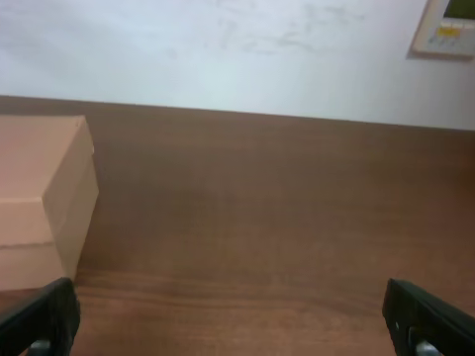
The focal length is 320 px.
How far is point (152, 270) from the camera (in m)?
0.302
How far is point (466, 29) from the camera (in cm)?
52.7
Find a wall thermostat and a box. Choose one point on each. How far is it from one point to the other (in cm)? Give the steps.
Wall thermostat: pixel (468, 28), depth: about 52.8 cm
Box: pixel (9, 188), depth: about 22.1 cm
Difference across the image: about 60.2 cm
Depth difference = 52.8 - 22.1 = 30.7 cm
Distance = sqrt(difference across the image^2 + depth difference^2) = sqrt(60.2^2 + 30.7^2) = 67.6 cm
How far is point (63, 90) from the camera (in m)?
0.592
